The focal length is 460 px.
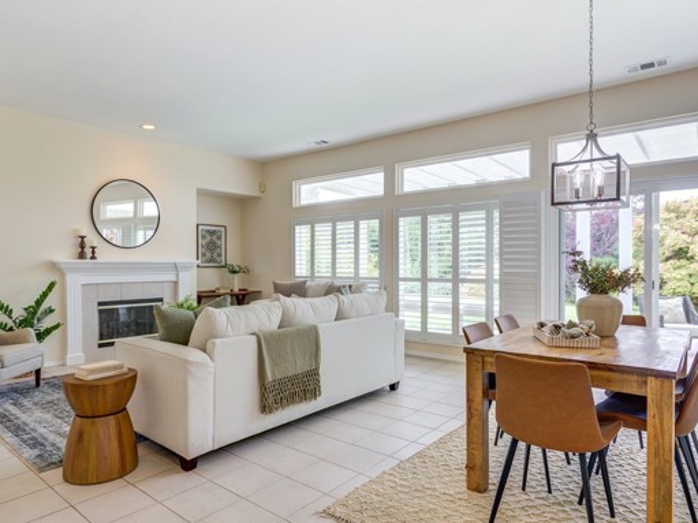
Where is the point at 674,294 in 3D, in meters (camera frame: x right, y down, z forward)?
(3.07, 0.31, 4.37)

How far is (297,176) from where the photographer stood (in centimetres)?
750

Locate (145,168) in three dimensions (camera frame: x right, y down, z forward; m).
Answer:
(-2.85, -1.30, 6.33)

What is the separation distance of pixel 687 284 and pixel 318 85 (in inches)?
156

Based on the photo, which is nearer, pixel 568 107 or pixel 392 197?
pixel 568 107

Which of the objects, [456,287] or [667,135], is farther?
[456,287]

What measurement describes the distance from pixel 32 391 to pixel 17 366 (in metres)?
0.41

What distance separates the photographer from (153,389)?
2.94 meters

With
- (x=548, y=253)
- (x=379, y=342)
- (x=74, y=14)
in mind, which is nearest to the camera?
(x=74, y=14)

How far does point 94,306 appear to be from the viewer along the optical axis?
5700 mm

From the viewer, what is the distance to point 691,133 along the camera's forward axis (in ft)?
14.1

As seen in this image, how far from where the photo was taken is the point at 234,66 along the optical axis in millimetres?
4043

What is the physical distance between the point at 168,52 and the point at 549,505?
416 cm

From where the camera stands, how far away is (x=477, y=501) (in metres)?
2.39

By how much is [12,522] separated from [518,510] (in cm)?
252

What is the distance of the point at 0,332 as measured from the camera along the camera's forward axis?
14.7 feet

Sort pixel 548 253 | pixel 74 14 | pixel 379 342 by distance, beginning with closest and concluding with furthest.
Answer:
pixel 74 14 → pixel 379 342 → pixel 548 253

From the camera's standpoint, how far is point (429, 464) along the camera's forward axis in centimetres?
283

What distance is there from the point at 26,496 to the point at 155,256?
172 inches

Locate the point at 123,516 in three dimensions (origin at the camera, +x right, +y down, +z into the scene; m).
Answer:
(-1.13, 1.28, 2.23)

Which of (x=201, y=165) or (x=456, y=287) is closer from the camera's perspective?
(x=456, y=287)

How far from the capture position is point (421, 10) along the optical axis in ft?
10.5

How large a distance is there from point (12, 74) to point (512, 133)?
513 centimetres
